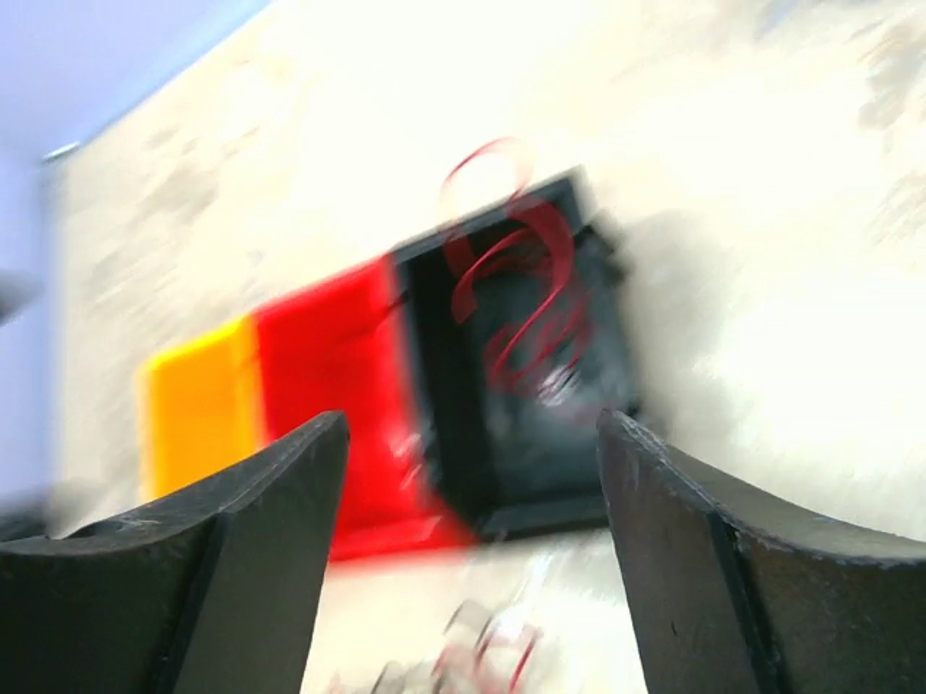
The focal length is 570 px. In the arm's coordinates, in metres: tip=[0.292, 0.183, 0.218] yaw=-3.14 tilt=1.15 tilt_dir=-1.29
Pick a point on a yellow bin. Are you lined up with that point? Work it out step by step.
Yellow bin: pixel (200, 386)
Where the gripper would land if it went straight down: (660, 448)
Gap right in the picture: about -0.349 m
Gap up in the picture: about 0.054 m
Picture right, in the arm's axes = (cos(yaw), sin(yaw)) = (cos(-3.14), sin(-3.14)) = (-1.000, -0.002)
Picture up, in the arm's axes = (-sin(yaw), cos(yaw)) = (0.002, -1.000)
Move = gap right * picture right + gap up * picture up = -0.349 * (-1.000, -0.002) + 0.054 * (0.002, -1.000) = (0.349, -0.053) m
Goal = tip + move = (0.292, 0.183) + (0.349, -0.053) = (0.641, 0.130) m
Distance to move = sqrt(0.349^2 + (-0.053)^2) = 0.353 m
Lined up (within 0.02 m)? 0.353 >= 0.02, so no
